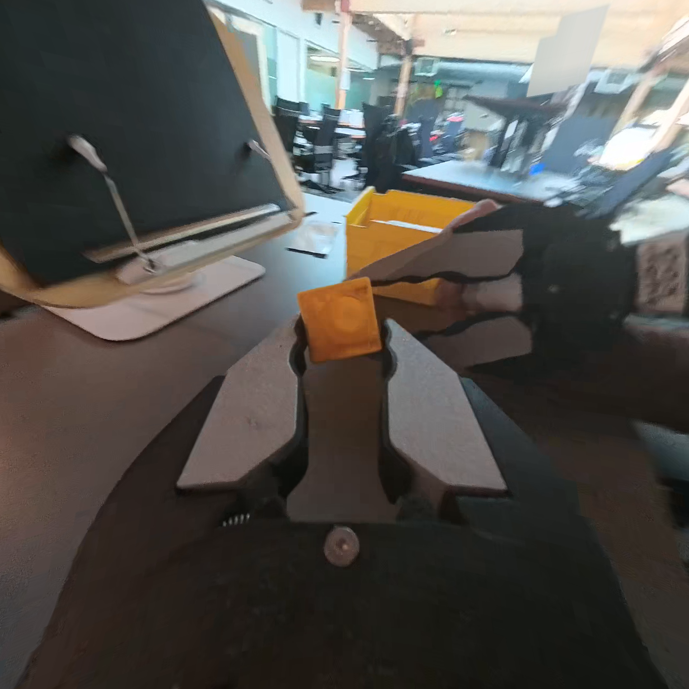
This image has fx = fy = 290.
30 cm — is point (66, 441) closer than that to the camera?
yes

